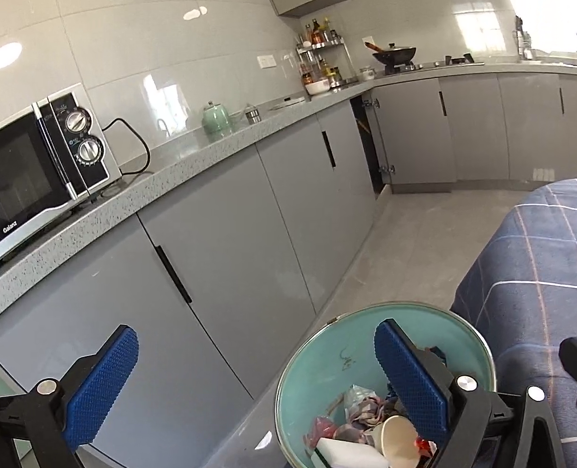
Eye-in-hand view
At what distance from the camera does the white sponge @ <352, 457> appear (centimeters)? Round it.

18 centimeters

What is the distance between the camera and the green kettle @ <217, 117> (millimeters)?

1228 millimeters

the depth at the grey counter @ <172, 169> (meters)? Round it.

0.53 meters

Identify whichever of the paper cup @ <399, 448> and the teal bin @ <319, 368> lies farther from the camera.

the teal bin

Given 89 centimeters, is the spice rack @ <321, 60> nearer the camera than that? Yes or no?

no

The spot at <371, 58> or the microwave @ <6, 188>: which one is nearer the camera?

the microwave @ <6, 188>

